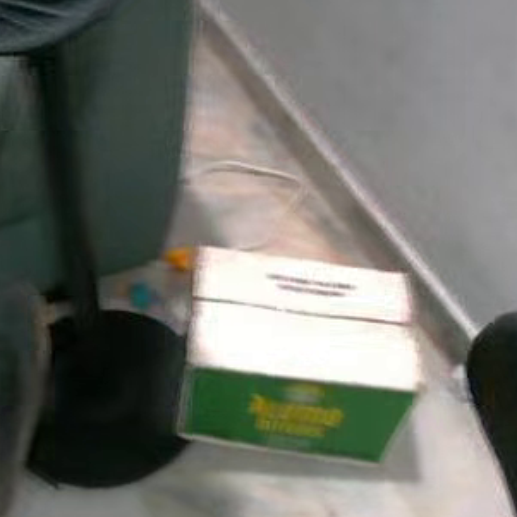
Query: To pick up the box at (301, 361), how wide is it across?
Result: 10.7 inches.
